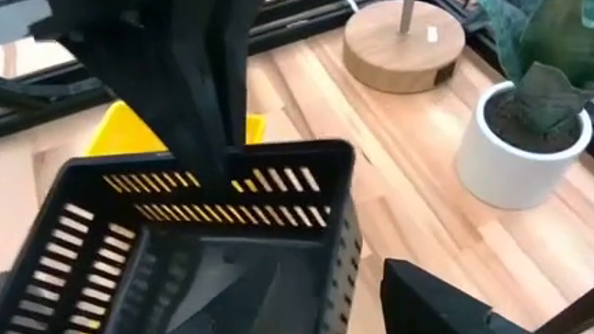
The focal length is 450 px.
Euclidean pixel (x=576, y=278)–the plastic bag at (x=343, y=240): not in this picture
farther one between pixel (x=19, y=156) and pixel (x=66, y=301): pixel (x=19, y=156)
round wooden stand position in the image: (x=408, y=48)
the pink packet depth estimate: can't see any pink packet
